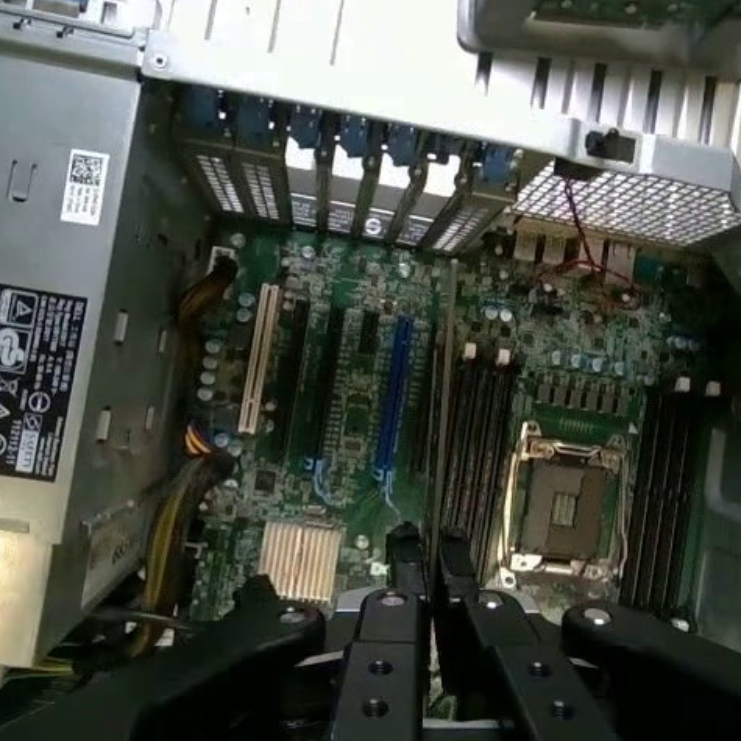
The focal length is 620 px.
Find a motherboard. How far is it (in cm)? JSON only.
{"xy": [336, 340], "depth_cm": 36.1}
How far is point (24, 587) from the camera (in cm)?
20.8
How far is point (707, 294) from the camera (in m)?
0.395
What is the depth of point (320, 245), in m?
0.370
